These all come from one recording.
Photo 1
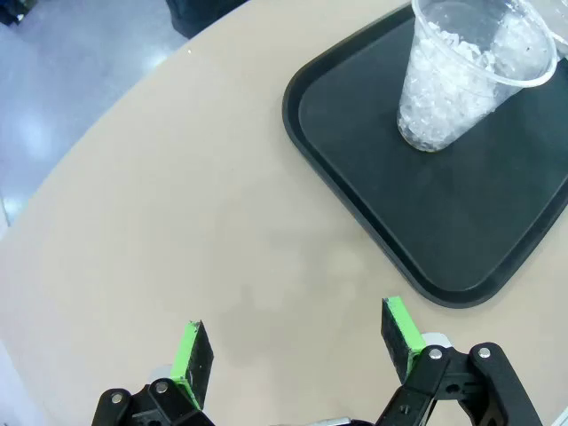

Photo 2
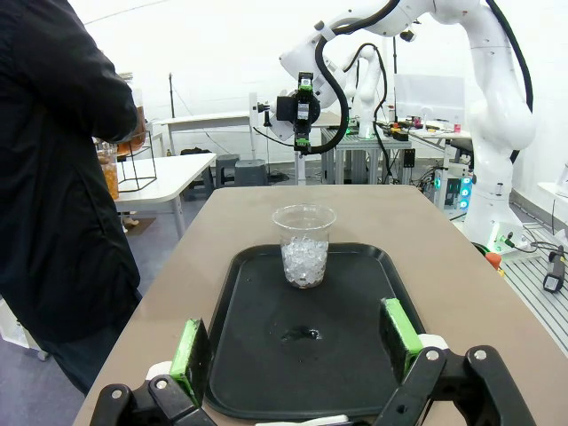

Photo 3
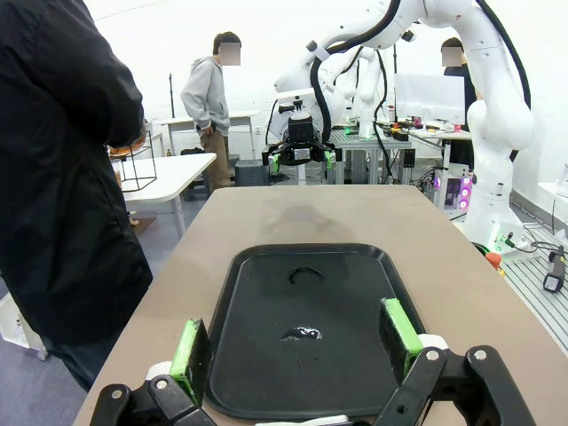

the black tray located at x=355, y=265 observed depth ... 52 cm
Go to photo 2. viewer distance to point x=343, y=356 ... 35 cm
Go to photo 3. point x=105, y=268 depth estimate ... 46 cm
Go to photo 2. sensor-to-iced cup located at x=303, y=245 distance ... 43 cm
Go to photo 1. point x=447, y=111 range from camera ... 18 cm
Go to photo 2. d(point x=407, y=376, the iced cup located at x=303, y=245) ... 35 cm
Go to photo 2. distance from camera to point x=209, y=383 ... 31 cm
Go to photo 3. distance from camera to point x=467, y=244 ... 57 cm
